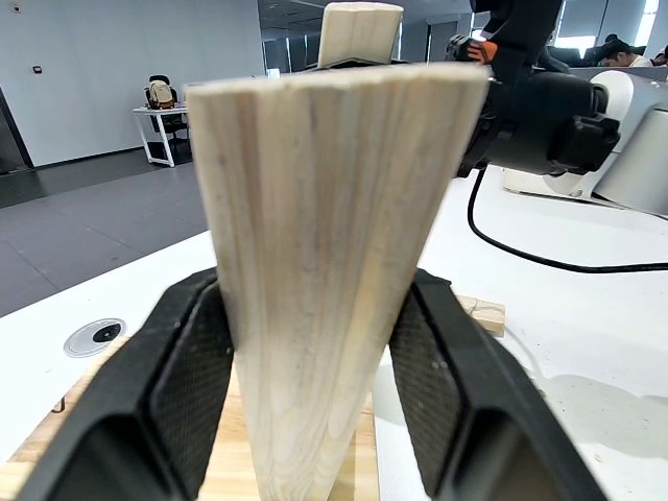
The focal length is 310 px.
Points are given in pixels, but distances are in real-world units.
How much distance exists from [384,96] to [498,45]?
15.3 cm

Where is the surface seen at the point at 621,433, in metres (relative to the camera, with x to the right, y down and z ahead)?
(0.194, 0.114, 0.207)

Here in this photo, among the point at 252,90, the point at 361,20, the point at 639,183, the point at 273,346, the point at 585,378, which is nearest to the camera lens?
the point at 252,90

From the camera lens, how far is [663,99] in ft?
0.52

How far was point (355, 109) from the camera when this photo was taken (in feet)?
0.16

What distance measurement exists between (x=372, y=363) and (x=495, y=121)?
0.479 ft

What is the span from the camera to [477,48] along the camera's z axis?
0.519 ft

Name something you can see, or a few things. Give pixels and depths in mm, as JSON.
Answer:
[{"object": "upright leg", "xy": [334, 261], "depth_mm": 62}]

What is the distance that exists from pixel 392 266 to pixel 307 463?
0.295 feet

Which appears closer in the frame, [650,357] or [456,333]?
[456,333]

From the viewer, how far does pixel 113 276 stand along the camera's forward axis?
425 mm

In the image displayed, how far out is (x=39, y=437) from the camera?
8.18 inches

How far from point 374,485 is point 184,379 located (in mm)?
156

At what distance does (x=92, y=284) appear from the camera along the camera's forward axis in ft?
1.34

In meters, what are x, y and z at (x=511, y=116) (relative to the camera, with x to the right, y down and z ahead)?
(0.092, -0.073, 0.160)

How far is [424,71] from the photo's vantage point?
0.05 meters

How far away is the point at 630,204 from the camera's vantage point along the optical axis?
17.6 centimetres

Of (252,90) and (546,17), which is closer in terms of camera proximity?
(252,90)
